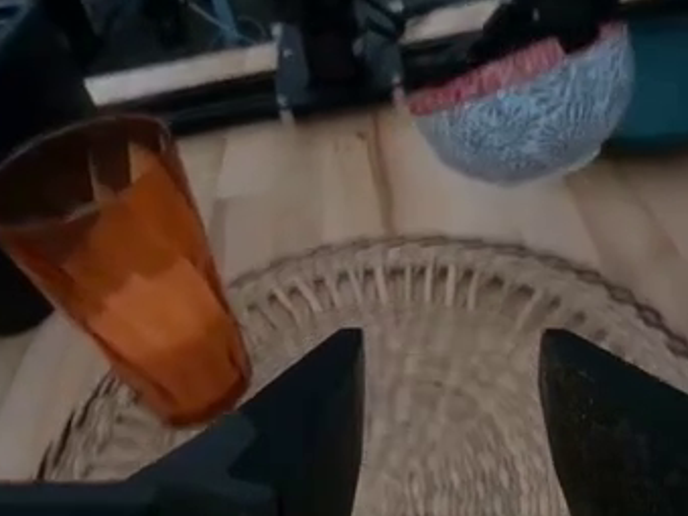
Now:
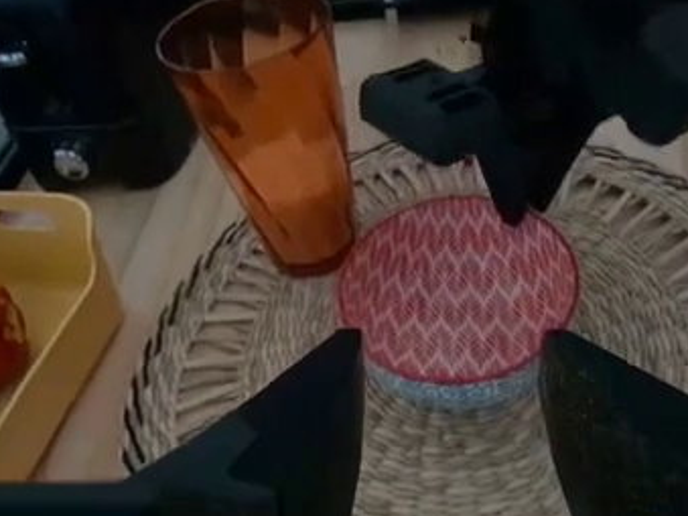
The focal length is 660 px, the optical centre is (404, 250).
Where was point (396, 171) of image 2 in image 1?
[293, 290]
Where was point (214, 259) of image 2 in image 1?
[88, 414]
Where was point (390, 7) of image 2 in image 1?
[285, 109]
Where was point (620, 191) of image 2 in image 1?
[530, 292]
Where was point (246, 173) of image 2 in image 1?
[99, 329]
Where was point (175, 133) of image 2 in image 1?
hidden
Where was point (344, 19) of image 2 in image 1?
[239, 125]
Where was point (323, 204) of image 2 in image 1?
[197, 346]
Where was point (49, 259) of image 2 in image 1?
out of view
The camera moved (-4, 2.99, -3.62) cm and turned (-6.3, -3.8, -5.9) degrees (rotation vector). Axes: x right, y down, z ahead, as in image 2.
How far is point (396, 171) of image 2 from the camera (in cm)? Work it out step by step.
Match in image 1: (293, 290)
Lens distortion: small
With the camera's turn undone = (293, 290) rotated by (6.3, 3.8, 5.9) degrees = (338, 208)
Shift in x = 338 - 396 = -58 px
Pixels from centre = 338 - 404 = -66 px
Depth = (focal length × move right - pixels from centre × move ahead) / shift = (660 × (-4) - (-66) × (-3.62)) / (-58) = (-2640 - 238.92) / (-58) = -2878.92 / (-58) = 49.6 cm
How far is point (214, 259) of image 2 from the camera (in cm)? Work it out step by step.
Match in image 1: (88, 414)
Lens distortion: small
With the camera's turn undone = (88, 414) rotated by (6.3, 3.8, 5.9) degrees = (135, 306)
Shift in x = 135 - 214 = -79 px
Pixels from centre = 135 - 404 = -269 px
Depth = (focal length × move right - pixels from centre × move ahead) / shift = (660 × (-4) - (-269) × (-3.62)) / (-79) = (-2640 - 973.78) / (-79) = -3613.78 / (-79) = 45.7 cm
